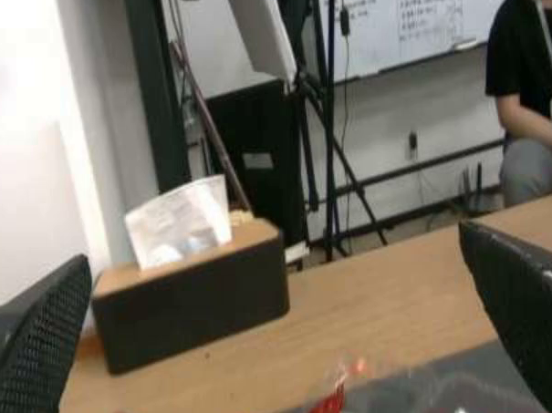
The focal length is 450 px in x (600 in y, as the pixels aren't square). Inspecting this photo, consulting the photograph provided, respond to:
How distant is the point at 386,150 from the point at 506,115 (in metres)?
1.025

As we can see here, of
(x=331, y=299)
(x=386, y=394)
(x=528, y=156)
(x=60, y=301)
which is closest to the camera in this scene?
(x=60, y=301)

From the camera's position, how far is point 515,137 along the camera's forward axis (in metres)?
1.796

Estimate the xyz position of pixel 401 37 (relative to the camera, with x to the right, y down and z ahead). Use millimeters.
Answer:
(680, -691, 2500)

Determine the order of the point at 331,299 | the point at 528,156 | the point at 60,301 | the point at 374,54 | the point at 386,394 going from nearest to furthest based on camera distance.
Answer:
1. the point at 60,301
2. the point at 386,394
3. the point at 331,299
4. the point at 528,156
5. the point at 374,54

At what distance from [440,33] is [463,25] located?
131 mm

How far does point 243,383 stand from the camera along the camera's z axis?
47.1cm

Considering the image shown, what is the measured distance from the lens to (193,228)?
525 mm

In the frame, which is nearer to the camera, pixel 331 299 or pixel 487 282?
pixel 487 282

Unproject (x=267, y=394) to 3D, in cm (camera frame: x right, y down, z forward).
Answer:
(-0.9, 14.3, 44.8)

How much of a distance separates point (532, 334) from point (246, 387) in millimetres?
396

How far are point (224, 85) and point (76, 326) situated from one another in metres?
2.621

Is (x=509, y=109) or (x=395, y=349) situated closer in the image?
(x=395, y=349)

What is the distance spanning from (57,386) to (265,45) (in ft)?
3.505

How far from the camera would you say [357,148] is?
2.783 m

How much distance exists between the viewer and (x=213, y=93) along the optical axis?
104.16 inches

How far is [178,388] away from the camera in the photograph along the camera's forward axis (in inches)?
18.88

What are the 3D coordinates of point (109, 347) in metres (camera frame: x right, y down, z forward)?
(-0.197, 0.125, 0.503)

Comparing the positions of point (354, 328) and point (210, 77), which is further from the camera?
point (210, 77)

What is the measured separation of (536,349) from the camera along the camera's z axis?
0.097 m

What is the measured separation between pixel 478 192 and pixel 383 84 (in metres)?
0.819

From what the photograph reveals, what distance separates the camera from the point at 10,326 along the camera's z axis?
0.271 ft

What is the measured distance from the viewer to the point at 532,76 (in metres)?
1.762
